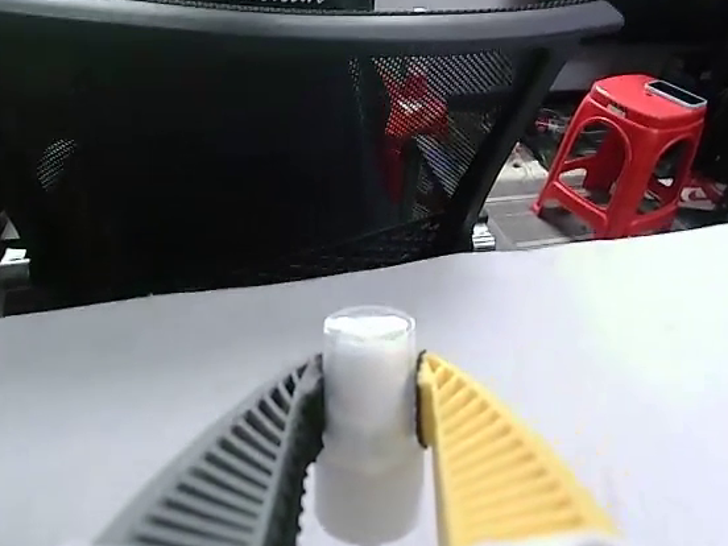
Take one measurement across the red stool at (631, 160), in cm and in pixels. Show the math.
Real size ≈ 36.7 cm
Opposite edges: (565, 133), (688, 184)
Size in pixels = √((688 − 565)² + (184 − 133)²) = 133 px
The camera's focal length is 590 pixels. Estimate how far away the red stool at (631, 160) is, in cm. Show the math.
Distance = focal length × real size ÷ size in pixels = 590 × 36.7 ÷ 133 = 162.8 cm
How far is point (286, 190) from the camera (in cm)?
52.5
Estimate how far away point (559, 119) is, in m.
2.203
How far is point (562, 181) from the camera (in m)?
1.837
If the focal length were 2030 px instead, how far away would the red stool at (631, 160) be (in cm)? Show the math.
Distance = focal length × real size ÷ size in pixels = 2030 × 36.7 ÷ 133 = 560.2 cm
